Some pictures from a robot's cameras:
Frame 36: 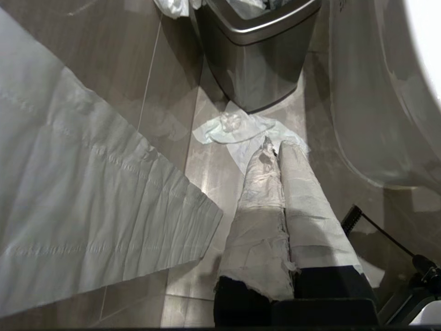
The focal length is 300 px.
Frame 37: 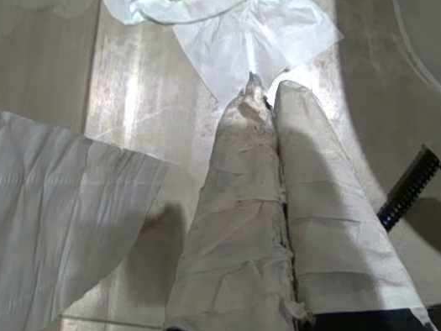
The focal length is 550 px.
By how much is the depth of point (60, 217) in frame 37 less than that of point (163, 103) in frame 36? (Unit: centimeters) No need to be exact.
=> 27 cm
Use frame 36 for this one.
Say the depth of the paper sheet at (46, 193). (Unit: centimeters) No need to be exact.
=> 13 cm
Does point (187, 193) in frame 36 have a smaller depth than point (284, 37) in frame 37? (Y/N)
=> Y
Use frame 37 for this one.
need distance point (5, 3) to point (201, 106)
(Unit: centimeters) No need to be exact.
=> 28 cm
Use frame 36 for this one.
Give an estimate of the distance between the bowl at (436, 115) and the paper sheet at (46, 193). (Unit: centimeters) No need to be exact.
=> 32 cm
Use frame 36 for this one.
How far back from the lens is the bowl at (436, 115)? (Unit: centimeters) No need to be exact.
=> 27 cm
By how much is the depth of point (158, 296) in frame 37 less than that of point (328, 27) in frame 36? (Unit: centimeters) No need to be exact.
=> 14 cm
